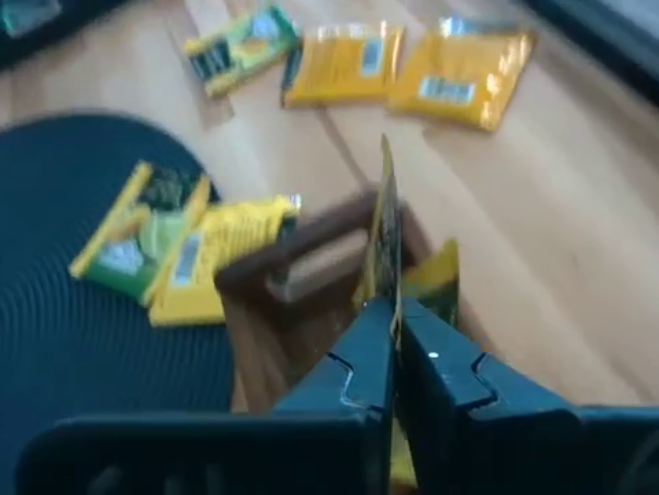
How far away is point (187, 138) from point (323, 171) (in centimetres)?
10.4

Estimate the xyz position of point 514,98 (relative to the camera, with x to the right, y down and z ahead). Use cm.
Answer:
(9.9, -7.9, 23.0)

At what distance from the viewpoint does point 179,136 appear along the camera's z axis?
297 mm

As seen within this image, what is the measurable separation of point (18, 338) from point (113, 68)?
221 millimetres

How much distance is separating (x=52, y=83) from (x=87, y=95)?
50 mm

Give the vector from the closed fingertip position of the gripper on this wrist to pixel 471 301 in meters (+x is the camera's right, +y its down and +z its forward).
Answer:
(0.044, 0.005, 0.080)

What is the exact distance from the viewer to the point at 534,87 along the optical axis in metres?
0.23

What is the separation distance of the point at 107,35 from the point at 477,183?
34.9 cm

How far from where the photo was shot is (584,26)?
0.22 m

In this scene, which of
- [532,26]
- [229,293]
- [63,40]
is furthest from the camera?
[63,40]

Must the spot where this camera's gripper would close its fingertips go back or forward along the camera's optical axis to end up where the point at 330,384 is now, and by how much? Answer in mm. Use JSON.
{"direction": "back", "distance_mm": 44}

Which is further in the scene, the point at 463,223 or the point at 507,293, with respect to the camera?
the point at 463,223

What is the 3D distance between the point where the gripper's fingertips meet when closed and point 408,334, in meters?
0.02

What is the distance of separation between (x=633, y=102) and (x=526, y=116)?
0.05 m

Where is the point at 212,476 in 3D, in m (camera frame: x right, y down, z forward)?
(-0.009, 0.018, 0.035)

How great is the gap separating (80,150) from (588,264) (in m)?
0.32

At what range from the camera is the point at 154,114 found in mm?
316

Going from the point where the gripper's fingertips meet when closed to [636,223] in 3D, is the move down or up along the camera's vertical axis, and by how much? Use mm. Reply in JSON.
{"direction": "up", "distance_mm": 28}

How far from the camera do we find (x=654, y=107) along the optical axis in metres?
0.20

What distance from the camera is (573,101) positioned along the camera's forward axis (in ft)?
0.72

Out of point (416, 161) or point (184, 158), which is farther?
point (184, 158)

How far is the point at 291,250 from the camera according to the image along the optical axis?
14.9 centimetres

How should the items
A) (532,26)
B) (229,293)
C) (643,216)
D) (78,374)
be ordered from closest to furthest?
(229,293)
(643,216)
(78,374)
(532,26)

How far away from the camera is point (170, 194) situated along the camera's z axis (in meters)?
0.26

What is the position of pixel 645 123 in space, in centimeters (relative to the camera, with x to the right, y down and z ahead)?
(15.1, -5.9, 20.1)

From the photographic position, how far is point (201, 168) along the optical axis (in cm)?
27.3

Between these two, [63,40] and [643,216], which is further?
[63,40]
